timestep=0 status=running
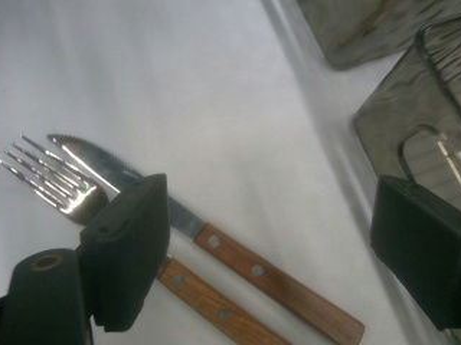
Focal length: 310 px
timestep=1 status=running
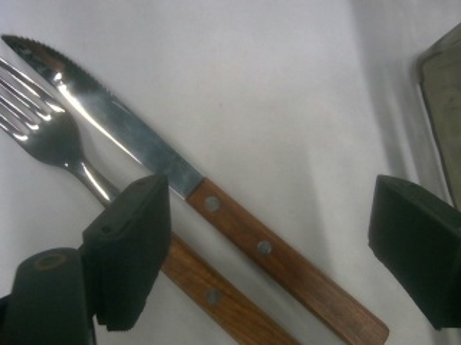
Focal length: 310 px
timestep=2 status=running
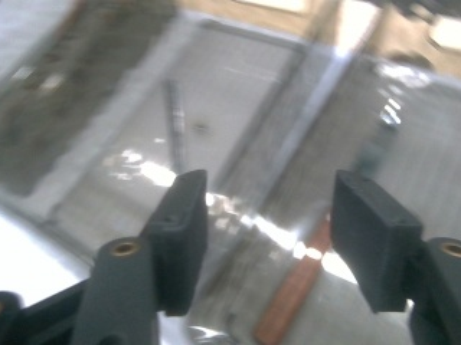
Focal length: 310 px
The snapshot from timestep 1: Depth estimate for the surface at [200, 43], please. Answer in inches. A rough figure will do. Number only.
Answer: 6
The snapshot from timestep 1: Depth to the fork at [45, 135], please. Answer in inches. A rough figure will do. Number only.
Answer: 5
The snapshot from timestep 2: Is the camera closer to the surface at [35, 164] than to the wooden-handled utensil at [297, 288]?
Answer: No.
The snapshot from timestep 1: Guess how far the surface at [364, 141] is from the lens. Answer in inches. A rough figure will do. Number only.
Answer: 5
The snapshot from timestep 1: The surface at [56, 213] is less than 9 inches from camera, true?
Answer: Yes.
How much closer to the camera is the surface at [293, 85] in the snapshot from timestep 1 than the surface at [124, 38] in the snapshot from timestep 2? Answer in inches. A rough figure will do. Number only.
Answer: 8
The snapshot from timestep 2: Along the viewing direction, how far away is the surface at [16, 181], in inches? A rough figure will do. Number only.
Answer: 11
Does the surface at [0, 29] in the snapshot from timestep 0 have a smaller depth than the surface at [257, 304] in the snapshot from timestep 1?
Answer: No.
